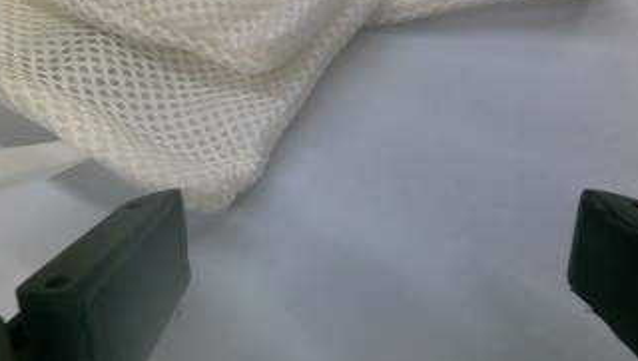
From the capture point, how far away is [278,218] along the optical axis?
141 mm

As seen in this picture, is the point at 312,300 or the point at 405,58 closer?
the point at 312,300

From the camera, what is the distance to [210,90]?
5.73 inches

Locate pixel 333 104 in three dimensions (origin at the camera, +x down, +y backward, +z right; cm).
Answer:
(-2.8, -16.1, 0.6)

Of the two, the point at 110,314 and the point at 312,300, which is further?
the point at 312,300

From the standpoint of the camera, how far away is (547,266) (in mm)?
125

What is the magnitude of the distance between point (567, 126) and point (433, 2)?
69 millimetres

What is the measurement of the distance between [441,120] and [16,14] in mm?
152

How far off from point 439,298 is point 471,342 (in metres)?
0.014

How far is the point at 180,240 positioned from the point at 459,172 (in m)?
0.093

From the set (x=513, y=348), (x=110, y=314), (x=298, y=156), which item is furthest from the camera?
(x=298, y=156)

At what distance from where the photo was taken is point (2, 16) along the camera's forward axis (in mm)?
152

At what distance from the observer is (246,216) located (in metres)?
0.142

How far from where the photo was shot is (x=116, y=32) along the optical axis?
143 millimetres

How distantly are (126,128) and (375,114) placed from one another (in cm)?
8.4

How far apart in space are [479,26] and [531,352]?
0.410 ft

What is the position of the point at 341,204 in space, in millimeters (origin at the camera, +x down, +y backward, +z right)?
(8, -141, 8)

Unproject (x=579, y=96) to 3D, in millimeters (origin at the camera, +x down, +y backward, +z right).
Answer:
(-31, -154, 96)

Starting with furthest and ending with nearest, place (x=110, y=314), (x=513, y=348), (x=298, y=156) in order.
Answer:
(x=298, y=156) → (x=513, y=348) → (x=110, y=314)

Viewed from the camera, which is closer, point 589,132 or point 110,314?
point 110,314

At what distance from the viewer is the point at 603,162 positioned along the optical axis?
0.459ft

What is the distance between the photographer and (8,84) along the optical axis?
138 mm

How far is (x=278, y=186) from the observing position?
0.146m
